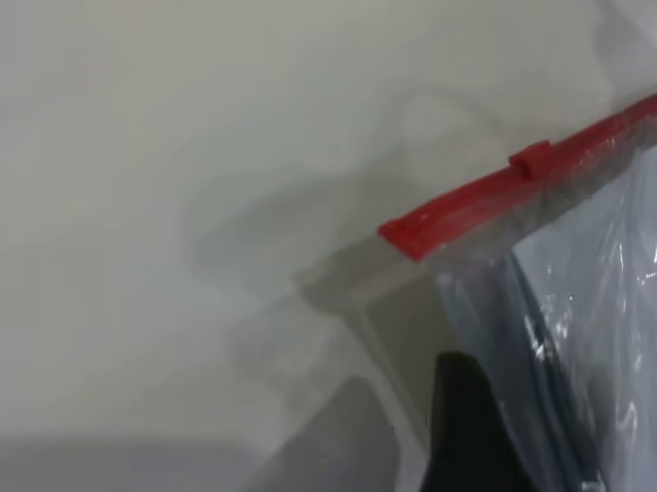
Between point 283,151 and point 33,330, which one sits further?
point 283,151

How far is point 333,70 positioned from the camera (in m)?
0.185

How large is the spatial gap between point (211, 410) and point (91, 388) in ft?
0.080

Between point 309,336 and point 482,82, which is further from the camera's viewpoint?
point 482,82

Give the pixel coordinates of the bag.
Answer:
[585, 308]

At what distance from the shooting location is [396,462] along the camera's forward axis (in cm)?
15.0

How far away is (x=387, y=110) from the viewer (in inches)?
7.43

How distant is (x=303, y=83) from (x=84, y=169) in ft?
0.217

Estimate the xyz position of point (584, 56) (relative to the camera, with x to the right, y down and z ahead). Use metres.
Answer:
(0.098, -0.077, 0.249)

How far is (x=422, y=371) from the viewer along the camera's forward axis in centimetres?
16.2

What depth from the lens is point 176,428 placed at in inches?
5.12

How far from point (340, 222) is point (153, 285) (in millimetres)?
52

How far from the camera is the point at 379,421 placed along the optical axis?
0.152m

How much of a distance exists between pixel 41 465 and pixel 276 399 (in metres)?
0.048

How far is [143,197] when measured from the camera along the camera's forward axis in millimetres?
146

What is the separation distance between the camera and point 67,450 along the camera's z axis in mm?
121

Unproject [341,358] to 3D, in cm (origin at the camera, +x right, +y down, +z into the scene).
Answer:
(0.1, 2.6, 15.3)

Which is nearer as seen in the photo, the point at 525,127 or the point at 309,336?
the point at 309,336
